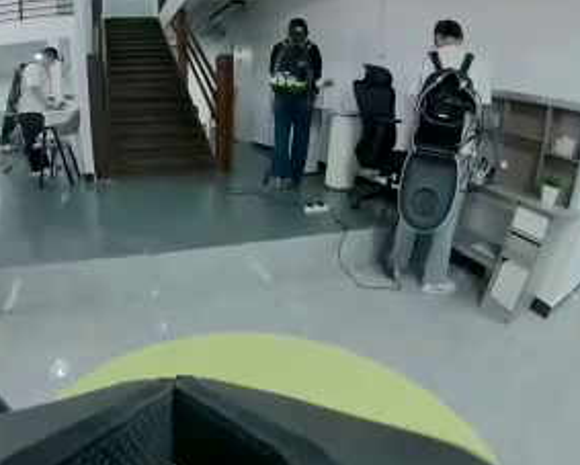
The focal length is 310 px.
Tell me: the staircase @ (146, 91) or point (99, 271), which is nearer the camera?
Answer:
point (99, 271)
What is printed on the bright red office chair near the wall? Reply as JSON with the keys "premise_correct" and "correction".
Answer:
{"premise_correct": false, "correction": "The office chair near the wall is black, not red."}
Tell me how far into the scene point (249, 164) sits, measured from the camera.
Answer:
369 centimeters
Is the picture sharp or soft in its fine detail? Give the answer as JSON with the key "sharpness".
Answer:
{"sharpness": "soft"}
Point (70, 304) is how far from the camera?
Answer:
138 centimeters
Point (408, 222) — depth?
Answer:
182 centimeters
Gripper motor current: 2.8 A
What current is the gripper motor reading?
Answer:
The gripper motor current reads 2.8 A.
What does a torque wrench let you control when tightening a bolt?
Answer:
How much torque is applied
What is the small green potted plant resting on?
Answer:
The grey shelving unit
